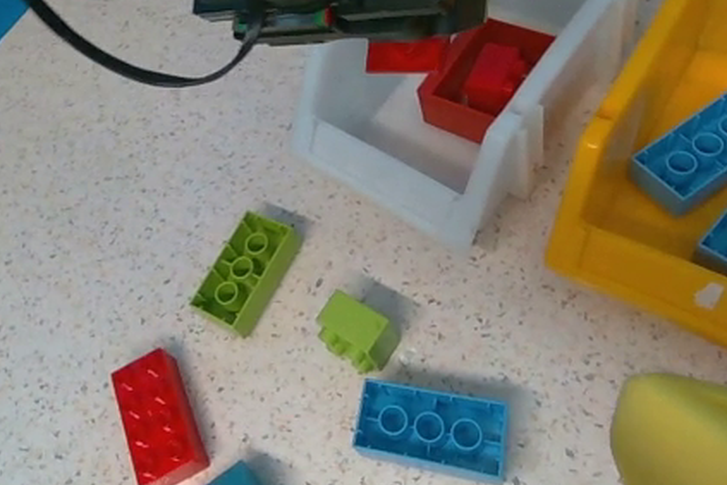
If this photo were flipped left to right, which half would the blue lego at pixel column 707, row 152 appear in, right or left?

Left

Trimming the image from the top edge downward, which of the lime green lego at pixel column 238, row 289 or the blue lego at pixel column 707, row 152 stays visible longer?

The lime green lego

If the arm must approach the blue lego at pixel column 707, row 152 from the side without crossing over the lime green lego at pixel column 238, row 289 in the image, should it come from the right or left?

Right

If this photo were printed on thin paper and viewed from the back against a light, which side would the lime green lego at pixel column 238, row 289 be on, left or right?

Right

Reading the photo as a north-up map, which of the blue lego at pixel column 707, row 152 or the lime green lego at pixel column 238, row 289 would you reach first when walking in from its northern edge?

The blue lego

